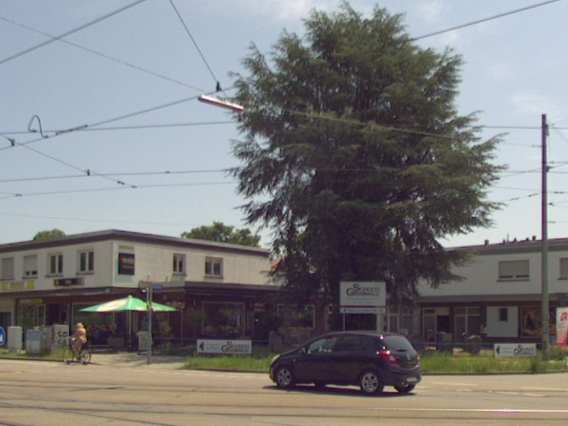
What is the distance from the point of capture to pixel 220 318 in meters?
41.6

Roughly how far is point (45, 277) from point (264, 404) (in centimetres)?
3696

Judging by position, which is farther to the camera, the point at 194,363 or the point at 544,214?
the point at 544,214

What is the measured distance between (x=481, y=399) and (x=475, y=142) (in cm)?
2855

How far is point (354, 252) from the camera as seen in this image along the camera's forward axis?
137 feet

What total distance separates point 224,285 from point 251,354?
1751 cm

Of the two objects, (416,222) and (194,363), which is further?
(416,222)

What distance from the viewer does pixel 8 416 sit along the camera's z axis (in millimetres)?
11993

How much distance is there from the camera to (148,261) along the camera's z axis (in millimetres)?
46174

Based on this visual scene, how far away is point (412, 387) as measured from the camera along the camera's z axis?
16.5 m

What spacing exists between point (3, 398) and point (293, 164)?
2787cm

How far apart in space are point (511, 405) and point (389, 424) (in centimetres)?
468

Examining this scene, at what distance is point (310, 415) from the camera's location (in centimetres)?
1276

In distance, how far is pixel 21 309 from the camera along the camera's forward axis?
5415 centimetres

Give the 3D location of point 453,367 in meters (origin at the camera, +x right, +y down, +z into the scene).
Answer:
(3.76, 3.34, 16.83)

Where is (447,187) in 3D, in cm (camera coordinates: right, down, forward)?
(775, -116, 3695)

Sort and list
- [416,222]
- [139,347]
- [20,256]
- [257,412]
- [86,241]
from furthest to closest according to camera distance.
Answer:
[20,256], [86,241], [416,222], [139,347], [257,412]

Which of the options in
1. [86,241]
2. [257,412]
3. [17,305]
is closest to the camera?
[257,412]

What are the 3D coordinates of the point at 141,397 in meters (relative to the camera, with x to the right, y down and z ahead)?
(-3.06, 3.83, 15.88)

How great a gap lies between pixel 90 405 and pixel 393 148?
26.1 metres

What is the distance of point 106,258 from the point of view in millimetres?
44365

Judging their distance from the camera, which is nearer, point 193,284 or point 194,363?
point 194,363

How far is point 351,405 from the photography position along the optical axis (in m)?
14.5
